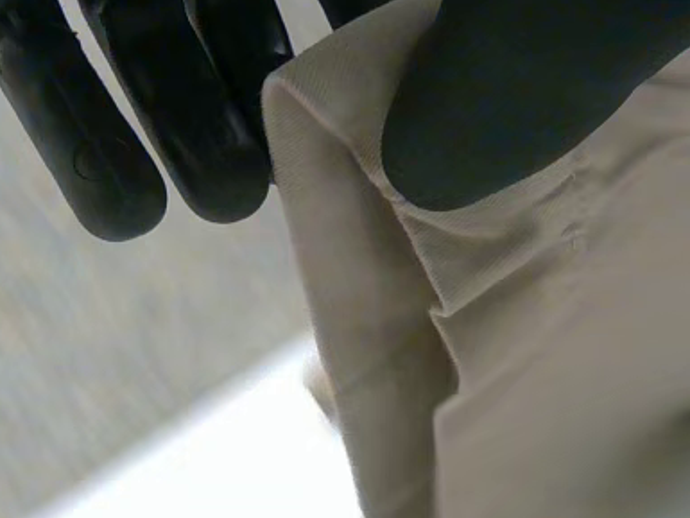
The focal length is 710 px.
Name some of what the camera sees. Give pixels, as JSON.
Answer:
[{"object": "cloth", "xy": [572, 328]}]

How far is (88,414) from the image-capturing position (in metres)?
0.59

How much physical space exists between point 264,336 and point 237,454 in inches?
4.09

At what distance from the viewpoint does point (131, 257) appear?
590mm

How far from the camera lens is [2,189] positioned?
55.5 centimetres

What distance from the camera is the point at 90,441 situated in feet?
1.93

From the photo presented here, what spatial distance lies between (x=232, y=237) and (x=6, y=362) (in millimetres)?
213

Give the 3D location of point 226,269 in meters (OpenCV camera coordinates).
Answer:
(-0.105, 0.009, 0.616)

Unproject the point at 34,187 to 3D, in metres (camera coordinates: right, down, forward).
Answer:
(-0.255, -0.059, 0.562)

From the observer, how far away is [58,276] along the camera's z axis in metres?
0.57

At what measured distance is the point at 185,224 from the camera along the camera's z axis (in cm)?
60.2

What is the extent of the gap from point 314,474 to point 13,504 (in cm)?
26.8

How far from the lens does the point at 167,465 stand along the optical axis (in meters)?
0.61

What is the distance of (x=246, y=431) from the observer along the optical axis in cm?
62.1

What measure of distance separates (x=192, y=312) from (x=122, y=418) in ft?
0.35
